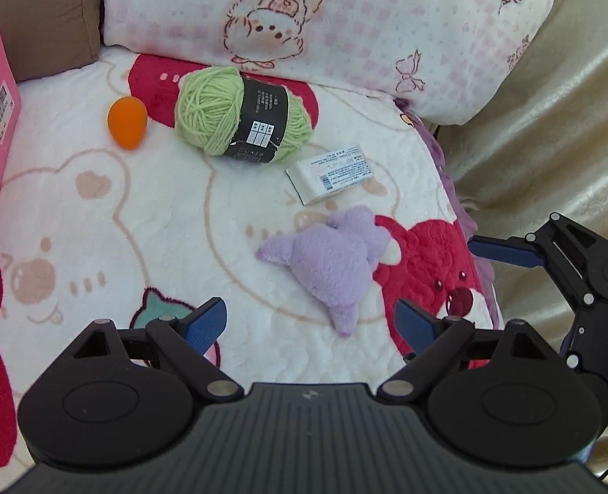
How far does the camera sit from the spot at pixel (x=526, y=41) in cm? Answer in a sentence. The z-distance from the camera to the spot at pixel (x=526, y=41) is 30.6 centimetres.
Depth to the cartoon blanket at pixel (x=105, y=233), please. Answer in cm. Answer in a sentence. The distance from the camera to the cartoon blanket at pixel (x=105, y=233) is 20.1 centimetres.
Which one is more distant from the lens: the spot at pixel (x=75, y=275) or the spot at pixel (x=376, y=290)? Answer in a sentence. Of the spot at pixel (x=75, y=275) and the spot at pixel (x=376, y=290), the one sitting further away is the spot at pixel (x=376, y=290).
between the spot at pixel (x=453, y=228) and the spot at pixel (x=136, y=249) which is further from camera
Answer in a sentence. Comparing the spot at pixel (x=136, y=249) and the spot at pixel (x=453, y=228), the more distant object is the spot at pixel (x=453, y=228).
